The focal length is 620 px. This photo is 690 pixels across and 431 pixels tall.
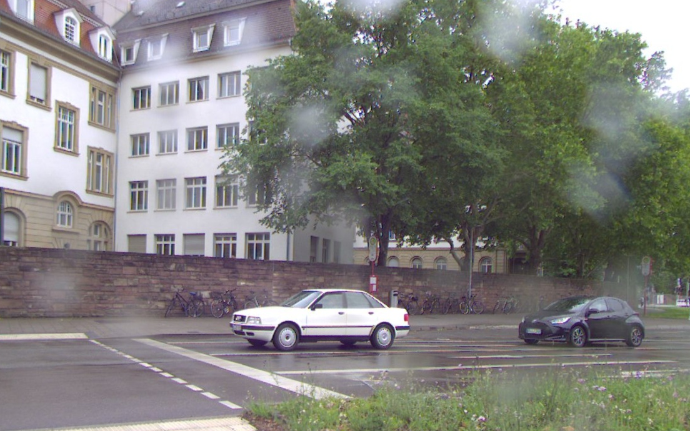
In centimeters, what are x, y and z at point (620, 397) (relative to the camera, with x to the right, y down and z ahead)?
(282, 183, 671)

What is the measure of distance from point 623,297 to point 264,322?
55.2m

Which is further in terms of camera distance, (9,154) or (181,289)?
(9,154)

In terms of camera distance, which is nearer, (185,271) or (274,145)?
(185,271)

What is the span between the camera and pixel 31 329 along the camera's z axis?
15329 millimetres

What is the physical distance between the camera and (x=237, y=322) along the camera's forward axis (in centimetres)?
1336

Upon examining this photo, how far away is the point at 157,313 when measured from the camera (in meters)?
21.0

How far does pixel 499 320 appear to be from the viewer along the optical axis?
27.2 m

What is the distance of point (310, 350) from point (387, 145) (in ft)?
43.4

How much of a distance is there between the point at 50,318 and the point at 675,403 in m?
17.4

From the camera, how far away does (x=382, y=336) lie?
14953mm

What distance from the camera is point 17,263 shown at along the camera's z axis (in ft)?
61.5

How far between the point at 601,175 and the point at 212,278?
23448mm

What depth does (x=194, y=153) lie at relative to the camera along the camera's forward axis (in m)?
38.8

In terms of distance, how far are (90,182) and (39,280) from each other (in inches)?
851

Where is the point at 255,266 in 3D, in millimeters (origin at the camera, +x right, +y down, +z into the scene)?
(-3670, 1997, 24948)

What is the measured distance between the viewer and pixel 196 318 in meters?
20.1

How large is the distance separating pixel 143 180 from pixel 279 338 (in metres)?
34.2

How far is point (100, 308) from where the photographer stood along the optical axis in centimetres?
2046

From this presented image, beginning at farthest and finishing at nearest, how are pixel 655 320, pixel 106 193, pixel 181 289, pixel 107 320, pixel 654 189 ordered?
1. pixel 106 193
2. pixel 654 189
3. pixel 655 320
4. pixel 181 289
5. pixel 107 320

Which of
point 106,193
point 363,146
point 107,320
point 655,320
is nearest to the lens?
point 107,320

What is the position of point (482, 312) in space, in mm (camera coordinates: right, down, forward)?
(6535, 4545, 30777)
